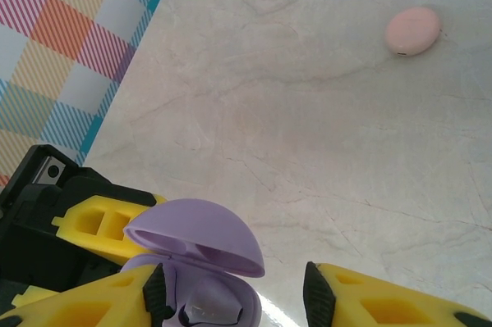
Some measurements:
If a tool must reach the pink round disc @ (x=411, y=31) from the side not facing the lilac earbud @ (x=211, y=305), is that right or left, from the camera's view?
right
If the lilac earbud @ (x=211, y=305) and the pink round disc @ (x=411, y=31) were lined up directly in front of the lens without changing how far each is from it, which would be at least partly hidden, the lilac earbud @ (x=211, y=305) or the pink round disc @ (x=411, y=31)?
the pink round disc
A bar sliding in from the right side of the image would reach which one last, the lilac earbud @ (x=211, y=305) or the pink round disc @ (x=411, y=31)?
the lilac earbud
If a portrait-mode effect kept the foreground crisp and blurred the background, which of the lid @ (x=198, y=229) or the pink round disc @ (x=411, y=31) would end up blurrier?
the pink round disc
